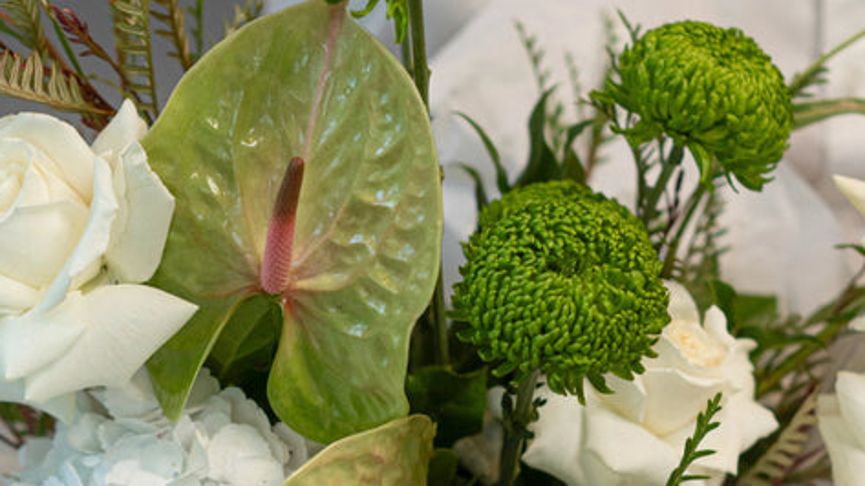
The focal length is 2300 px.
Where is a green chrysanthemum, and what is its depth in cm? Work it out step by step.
Position in the image: (560, 287)
Edges: (476, 231), (651, 348)
Size in pixels = sqrt((651 - 476)^2 + (348 - 231)^2) = 211 px
Actual size: about 6.5 cm
Depth = focal length * actual size / size in pixels = 2300 * 6.5 / 211 = 70.9 cm
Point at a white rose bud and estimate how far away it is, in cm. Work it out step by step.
Position in the image: (48, 260)
Edges: (48, 410), (52, 117)
Size in pixels = sqrt((52 - 48)^2 + (410 - 117)^2) = 293 px
Actual size: about 9.0 cm
Depth = focal length * actual size / size in pixels = 2300 * 9.0 / 293 = 70.6 cm
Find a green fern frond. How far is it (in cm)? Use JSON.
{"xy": [22, 81], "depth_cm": 72.5}
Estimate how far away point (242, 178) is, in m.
0.741
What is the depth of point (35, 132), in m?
0.711
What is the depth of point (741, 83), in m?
0.727
